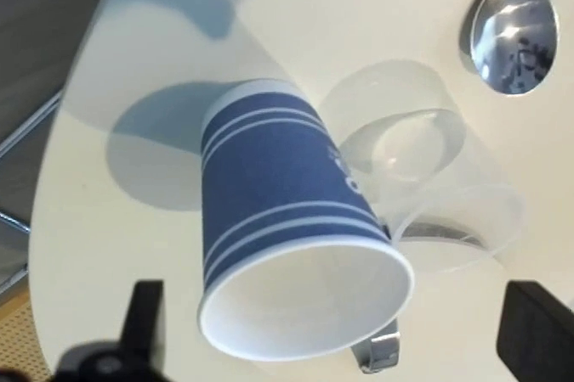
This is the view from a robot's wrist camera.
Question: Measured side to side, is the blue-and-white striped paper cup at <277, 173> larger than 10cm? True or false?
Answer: False

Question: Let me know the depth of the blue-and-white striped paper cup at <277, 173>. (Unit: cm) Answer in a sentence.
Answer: From the lens, the blue-and-white striped paper cup at <277, 173> is about 26.3cm away.

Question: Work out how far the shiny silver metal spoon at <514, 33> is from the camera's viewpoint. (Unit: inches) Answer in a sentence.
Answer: The shiny silver metal spoon at <514, 33> has a depth from the camera of 11.3in.

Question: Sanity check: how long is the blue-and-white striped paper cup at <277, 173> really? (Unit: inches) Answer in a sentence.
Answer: From one end to the other, the blue-and-white striped paper cup at <277, 173> is roughly 4.9in.

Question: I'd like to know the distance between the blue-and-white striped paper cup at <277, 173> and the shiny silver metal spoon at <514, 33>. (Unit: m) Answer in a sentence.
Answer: The shiny silver metal spoon at <514, 33> lies at a distance from the blue-and-white striped paper cup at <277, 173> of about 0.132m.

